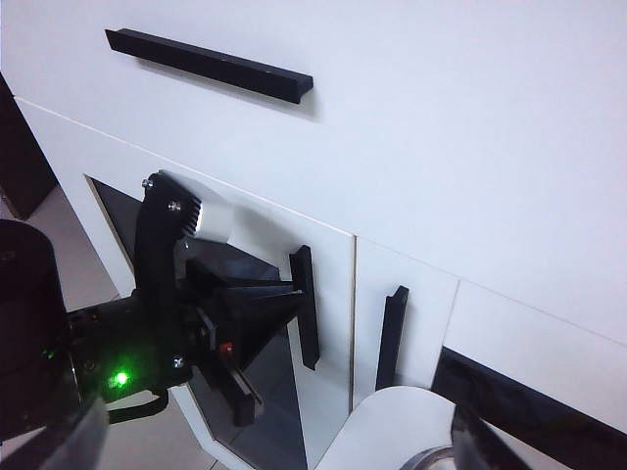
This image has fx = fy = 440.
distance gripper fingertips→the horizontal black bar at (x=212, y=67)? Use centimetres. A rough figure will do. around 20 cm
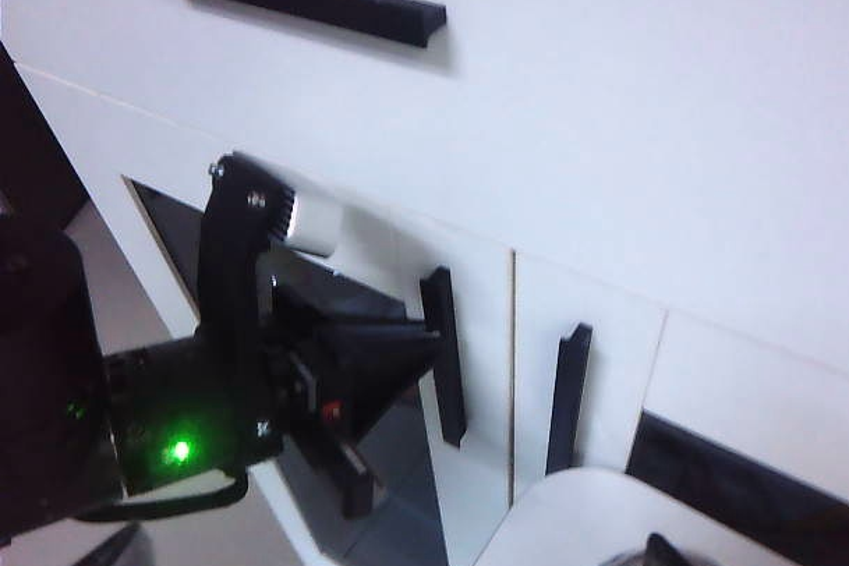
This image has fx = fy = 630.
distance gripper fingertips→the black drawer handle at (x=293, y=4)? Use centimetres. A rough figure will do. around 21 cm
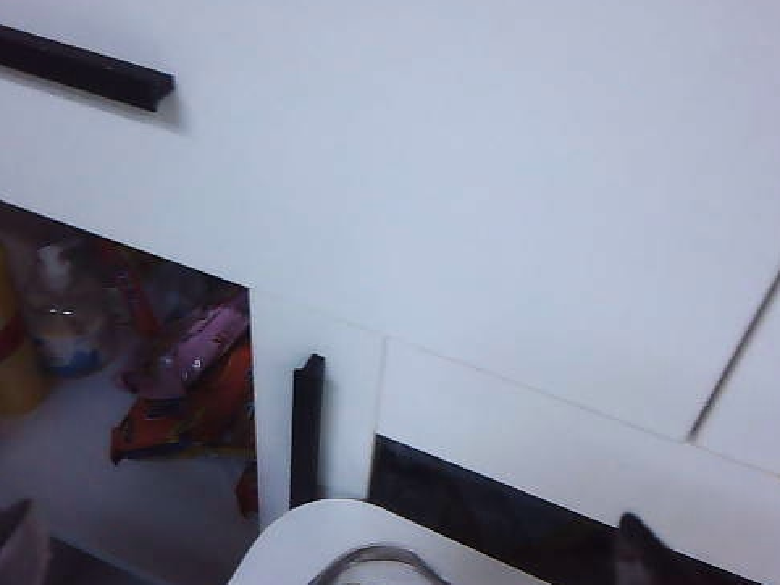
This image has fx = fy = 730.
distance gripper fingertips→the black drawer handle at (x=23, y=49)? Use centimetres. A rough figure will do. around 25 cm
